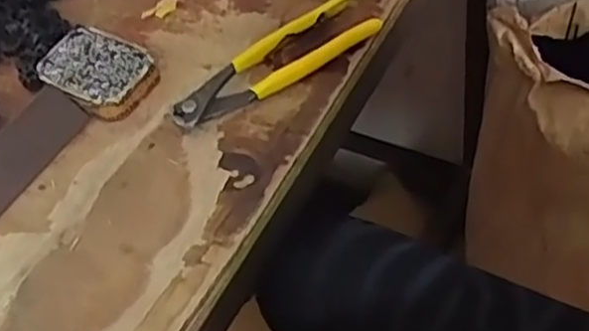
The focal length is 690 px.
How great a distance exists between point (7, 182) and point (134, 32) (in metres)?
0.156

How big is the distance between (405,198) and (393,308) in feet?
2.180

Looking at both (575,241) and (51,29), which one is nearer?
(51,29)

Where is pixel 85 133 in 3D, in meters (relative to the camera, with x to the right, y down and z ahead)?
(-0.152, -0.023, 0.503)

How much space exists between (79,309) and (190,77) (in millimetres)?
190

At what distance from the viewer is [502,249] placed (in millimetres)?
797

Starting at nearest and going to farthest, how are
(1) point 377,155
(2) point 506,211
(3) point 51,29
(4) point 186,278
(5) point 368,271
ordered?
(4) point 186,278 < (5) point 368,271 < (3) point 51,29 < (2) point 506,211 < (1) point 377,155

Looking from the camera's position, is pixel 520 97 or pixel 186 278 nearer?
pixel 186 278

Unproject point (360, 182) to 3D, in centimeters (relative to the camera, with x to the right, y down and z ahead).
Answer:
(10.5, 2.7, 110.6)

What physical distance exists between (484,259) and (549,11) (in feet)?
0.991

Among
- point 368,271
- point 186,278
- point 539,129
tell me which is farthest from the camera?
point 539,129

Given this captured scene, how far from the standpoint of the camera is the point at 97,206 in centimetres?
46.1

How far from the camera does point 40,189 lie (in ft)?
1.578

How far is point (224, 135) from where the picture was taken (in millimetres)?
480

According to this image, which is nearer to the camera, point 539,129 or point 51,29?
point 51,29

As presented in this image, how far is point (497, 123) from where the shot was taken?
31.36 inches

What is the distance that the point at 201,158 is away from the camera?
0.471 meters

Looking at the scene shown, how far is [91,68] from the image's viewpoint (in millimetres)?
515

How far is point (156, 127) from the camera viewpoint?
1.628 ft

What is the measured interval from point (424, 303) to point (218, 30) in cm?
25.8

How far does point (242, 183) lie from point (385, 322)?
0.429 ft

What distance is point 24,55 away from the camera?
0.548 m

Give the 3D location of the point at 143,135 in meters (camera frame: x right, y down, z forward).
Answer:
(-0.108, -0.021, 0.495)
